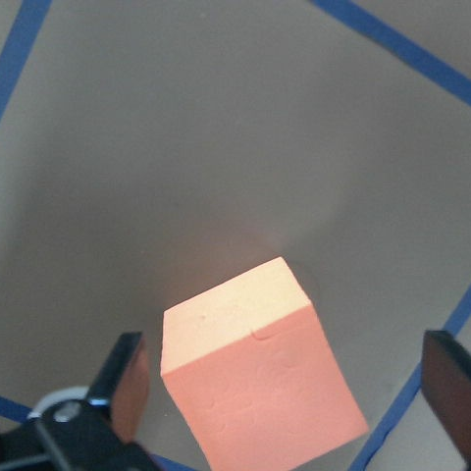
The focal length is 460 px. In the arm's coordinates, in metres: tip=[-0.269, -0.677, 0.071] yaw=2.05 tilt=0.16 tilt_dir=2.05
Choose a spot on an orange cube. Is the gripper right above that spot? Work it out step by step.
Orange cube: at (253, 378)
Spot straight below the gripper: (281, 343)
Offset right in the image ≈ -0.010 m
Offset up in the image ≈ -0.013 m
Image right, in the arm's axes = (cos(yaw), sin(yaw)) = (cos(2.05), sin(2.05)) = (-0.461, 0.887)
Image up, in the arm's axes = (-sin(yaw), cos(yaw)) = (-0.887, -0.461)
Move = offset right × image right + offset up × image up = -0.010 × (-0.461, 0.887) + (-0.013) × (-0.887, -0.461) = (0.016, -0.003) m
New position = tip + move = (-0.269, -0.677) + (0.016, -0.003) = (-0.253, -0.680) m
Distance to move = √(0.016² + (-0.003)²) = 0.016 m
Lined up (within 0.02 m)? 0.016 < 0.02, so yes
